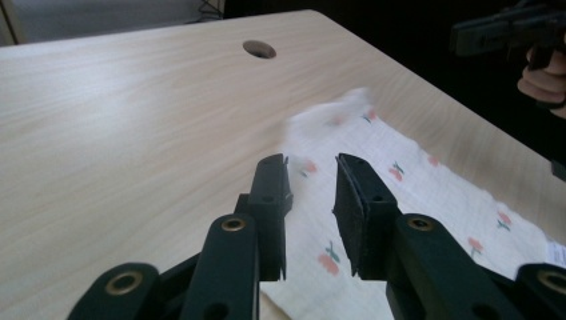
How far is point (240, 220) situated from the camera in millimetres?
72

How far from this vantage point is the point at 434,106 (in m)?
0.461

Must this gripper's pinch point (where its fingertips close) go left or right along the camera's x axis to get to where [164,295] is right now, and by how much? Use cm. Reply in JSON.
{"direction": "left", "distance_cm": 3.6}

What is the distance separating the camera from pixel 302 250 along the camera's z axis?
0.733 feet

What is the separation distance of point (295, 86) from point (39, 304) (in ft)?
1.047

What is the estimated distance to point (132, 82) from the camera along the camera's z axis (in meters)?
0.291

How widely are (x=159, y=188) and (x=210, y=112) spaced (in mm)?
104

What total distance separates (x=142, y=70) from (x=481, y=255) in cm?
39.0

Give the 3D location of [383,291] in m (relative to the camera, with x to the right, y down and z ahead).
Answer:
(0.077, 0.100, 0.220)

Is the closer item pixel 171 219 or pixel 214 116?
pixel 171 219

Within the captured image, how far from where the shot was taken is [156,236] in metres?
0.198

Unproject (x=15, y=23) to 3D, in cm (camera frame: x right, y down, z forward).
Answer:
(-97.7, -50.0, 105.3)

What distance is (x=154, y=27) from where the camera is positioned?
1.569 metres

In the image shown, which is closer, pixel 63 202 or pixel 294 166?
pixel 63 202

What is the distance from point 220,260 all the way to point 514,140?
56.3 cm

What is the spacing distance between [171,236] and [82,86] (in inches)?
6.97

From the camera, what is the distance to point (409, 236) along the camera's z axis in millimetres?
65

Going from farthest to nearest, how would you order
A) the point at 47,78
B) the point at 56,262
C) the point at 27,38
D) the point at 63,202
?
the point at 27,38 → the point at 47,78 → the point at 63,202 → the point at 56,262

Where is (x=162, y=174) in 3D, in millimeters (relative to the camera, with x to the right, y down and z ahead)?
(-97, 11, 231)

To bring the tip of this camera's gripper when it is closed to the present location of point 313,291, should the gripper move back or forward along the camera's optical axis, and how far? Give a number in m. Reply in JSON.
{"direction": "forward", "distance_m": 0.091}

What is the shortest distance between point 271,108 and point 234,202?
0.136 metres

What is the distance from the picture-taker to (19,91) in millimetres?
243

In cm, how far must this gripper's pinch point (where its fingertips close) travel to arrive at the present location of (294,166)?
16.7

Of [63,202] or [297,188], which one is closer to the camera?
[63,202]

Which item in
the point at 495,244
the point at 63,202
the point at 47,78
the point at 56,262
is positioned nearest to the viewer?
the point at 56,262

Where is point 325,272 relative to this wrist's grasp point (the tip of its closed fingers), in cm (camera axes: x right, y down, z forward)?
(2.2, 7.7, 10.3)

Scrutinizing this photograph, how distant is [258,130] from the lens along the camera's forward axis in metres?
0.299
